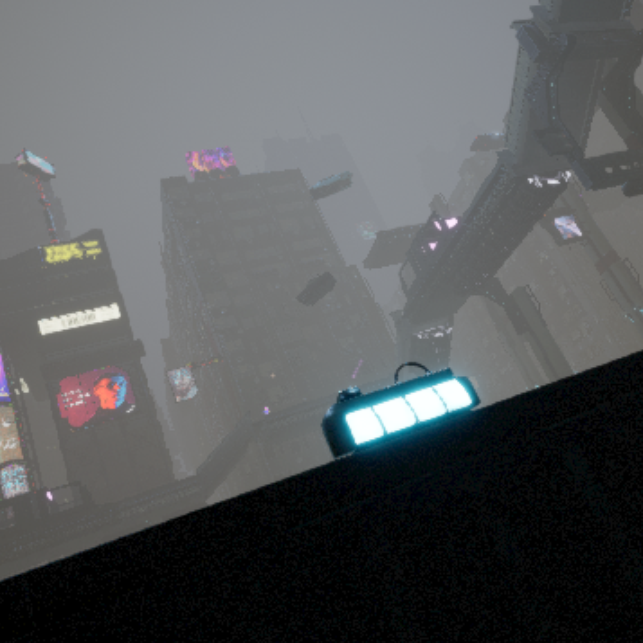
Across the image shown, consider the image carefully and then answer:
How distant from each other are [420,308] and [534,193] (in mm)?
15056

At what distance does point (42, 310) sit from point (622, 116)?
177 ft

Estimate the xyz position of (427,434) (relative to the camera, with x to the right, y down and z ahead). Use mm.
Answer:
(856, 914, 4491)

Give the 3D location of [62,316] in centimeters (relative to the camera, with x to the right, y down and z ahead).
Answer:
(-2579, -31, 5963)

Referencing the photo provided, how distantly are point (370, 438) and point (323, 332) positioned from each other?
61.8 meters

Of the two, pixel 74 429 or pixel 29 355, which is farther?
pixel 29 355

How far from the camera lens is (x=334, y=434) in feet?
14.3

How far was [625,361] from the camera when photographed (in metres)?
5.26

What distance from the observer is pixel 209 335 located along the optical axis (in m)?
65.4

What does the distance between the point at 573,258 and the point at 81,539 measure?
67850mm

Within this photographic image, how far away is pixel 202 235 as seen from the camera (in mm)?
67568

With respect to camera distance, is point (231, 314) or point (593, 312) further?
point (593, 312)

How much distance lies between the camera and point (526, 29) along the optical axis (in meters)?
28.2

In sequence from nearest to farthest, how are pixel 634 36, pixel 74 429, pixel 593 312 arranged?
pixel 634 36 < pixel 74 429 < pixel 593 312

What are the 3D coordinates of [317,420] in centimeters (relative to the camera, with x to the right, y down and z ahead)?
(-16, 895, 5085)

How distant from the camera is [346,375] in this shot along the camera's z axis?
63288 mm

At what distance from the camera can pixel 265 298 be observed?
65.1 m

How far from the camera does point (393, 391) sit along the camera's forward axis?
4.63 meters

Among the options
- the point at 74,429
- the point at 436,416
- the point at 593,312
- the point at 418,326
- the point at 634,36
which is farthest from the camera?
the point at 593,312

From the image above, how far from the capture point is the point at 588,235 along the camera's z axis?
47983 mm

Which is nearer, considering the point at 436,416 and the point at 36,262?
the point at 436,416

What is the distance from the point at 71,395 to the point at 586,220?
48.9 m

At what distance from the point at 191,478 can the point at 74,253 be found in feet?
104
